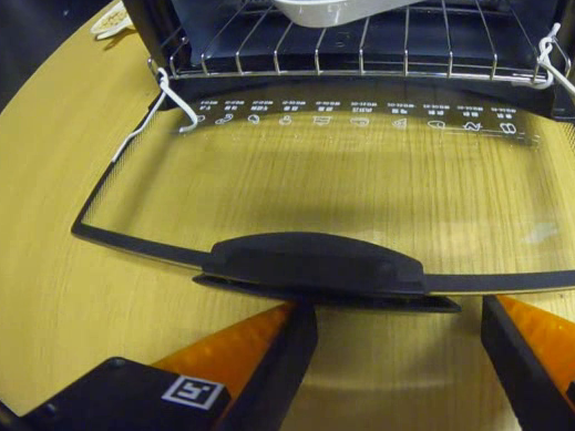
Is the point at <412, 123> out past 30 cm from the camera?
no
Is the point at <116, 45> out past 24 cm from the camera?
yes
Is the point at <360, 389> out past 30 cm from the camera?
no
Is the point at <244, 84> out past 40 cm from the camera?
no
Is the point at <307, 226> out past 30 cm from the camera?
no
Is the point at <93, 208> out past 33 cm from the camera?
no
